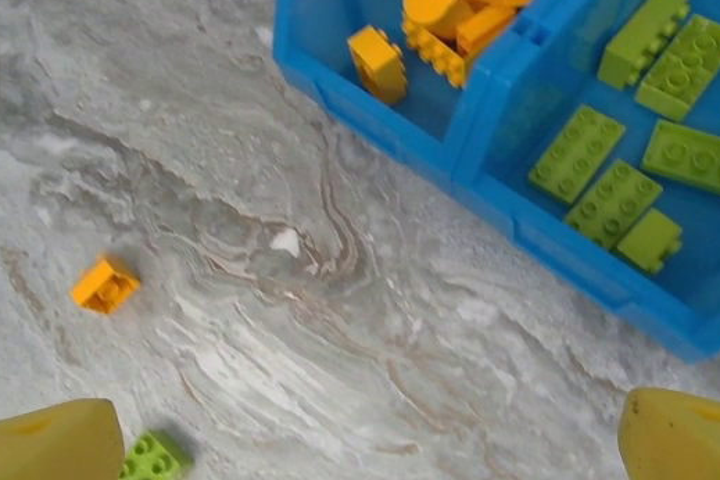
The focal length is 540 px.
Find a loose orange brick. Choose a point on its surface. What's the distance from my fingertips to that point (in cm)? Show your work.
Where the fingertips would meet: pixel (370, 419), depth ≈ 9.3 cm
Loose orange brick: pixel (104, 283), depth ≈ 35.6 cm
Forward = object depth - fingertip depth = 35.6 - 9.3 = 26.3 cm
Right of the fingertips ≈ -17.2 cm
Down from the fingertips ≈ 1.0 cm
Straight-line distance = sqrt(forward^2 + right^2 + down^2) = sqrt(26.3^2 + (-17.2)^2 + 1.0^2) = 31.4 cm
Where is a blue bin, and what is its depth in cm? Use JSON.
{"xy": [335, 90], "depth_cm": 34.2}
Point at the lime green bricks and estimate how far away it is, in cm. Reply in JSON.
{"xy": [701, 161], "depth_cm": 32.4}
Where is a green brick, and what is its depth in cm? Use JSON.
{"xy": [151, 464], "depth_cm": 31.0}
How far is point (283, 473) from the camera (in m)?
0.315
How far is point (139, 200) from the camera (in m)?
0.405
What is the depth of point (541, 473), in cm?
29.0
